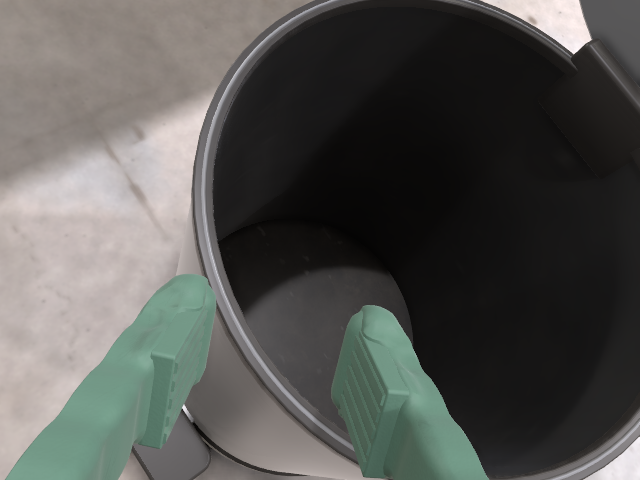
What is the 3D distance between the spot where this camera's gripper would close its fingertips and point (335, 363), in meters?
0.397

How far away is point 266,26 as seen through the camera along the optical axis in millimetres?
700

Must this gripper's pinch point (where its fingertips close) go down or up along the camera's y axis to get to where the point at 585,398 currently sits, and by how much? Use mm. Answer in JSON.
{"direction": "down", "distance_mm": 52}

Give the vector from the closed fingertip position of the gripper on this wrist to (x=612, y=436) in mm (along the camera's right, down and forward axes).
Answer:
(138, 54, 80)

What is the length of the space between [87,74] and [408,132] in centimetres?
37.1

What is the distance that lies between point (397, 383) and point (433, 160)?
12.87 inches

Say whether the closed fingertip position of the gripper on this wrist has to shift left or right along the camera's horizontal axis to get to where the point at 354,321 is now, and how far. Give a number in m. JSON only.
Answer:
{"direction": "right", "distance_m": 0.023}

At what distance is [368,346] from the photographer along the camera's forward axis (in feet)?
0.513

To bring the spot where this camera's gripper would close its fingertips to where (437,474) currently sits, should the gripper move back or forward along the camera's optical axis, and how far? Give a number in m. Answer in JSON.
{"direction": "back", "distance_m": 0.055}

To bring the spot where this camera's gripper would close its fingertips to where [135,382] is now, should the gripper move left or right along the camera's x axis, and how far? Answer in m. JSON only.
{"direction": "left", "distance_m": 0.026}

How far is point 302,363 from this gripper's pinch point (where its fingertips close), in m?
0.387

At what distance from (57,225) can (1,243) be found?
0.162 feet

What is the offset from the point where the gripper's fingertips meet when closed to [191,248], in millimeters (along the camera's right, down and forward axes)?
(-45, -26, 94)

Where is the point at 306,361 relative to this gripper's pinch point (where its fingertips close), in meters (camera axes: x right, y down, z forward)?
(0.000, 0.083, 0.379)

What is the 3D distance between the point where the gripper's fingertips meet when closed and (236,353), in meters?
0.069

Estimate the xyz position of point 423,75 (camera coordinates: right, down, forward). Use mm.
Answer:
(65, -103, 371)

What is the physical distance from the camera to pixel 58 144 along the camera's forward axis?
0.584 m

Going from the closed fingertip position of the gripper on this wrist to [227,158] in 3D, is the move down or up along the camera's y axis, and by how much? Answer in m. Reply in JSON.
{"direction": "up", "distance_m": 0.079}

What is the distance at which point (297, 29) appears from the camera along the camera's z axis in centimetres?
28.2

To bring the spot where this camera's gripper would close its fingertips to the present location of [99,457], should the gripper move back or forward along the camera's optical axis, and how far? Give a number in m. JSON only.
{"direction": "back", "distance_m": 0.070}
